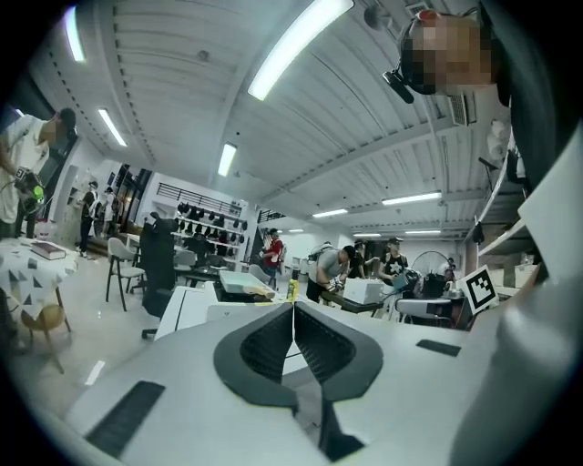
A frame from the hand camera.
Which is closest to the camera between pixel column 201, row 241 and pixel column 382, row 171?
pixel column 382, row 171
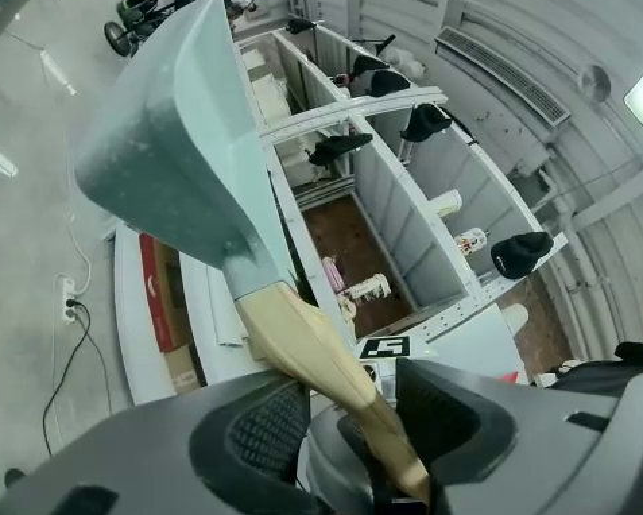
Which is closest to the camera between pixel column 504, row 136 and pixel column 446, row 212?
pixel column 446, row 212
